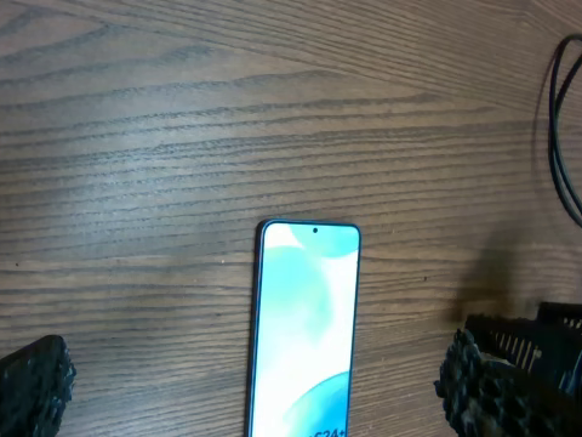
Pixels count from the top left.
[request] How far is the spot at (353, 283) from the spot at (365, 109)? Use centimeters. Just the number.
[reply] 12.1
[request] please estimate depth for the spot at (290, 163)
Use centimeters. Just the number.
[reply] 25.2
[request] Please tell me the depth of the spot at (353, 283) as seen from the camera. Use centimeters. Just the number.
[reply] 27.1
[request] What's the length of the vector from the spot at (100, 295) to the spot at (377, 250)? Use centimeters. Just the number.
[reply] 18.8
